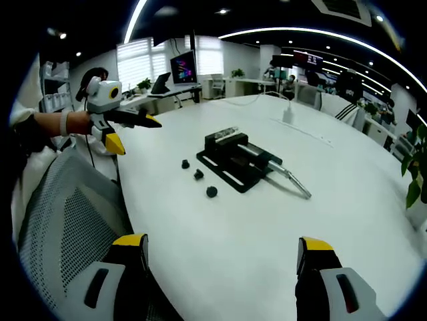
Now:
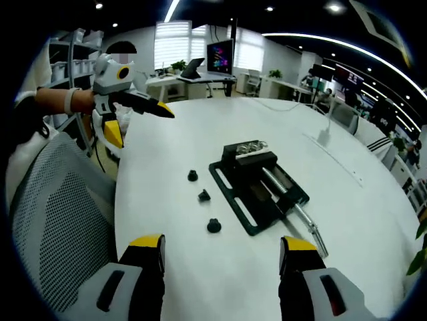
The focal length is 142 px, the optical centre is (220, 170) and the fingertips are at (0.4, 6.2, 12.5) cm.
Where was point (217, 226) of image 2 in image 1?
[214, 190]
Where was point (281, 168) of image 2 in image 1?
[253, 144]
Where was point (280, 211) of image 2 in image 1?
[259, 170]
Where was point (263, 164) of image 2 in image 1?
[237, 142]
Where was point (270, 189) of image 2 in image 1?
[247, 158]
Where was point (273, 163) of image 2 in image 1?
[245, 140]
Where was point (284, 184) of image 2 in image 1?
[257, 151]
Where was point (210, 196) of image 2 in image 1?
[203, 173]
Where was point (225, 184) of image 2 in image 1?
[212, 164]
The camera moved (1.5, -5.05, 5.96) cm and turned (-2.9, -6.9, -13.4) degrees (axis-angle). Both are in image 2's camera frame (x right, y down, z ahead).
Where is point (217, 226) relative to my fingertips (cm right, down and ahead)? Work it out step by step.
In image 1: (214, 190)
Lens distortion: too large to triangulate
Estimated depth ≈ 17.1 cm
Right of the camera ≈ -0.4 cm
Down from the camera ≈ 7.1 cm
From the fingertips = (right, down, depth) - fingertips = (-0.4, 7.1, 17.1) - (0.4, 6.2, 12.5) = (-0.8, 0.9, 4.6) cm
Between the fingers? no
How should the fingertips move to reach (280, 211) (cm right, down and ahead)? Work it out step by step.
In image 1: (259, 170)
Lens distortion: too large to triangulate
Estimated depth ≈ 17.8 cm
Right of the camera ≈ 8.4 cm
Down from the camera ≈ 5.7 cm
From the fingertips = (right, down, depth) - fingertips = (8.4, 5.7, 17.8) - (0.4, 6.2, 12.5) = (8.0, -0.5, 5.3) cm
Between the fingers? no
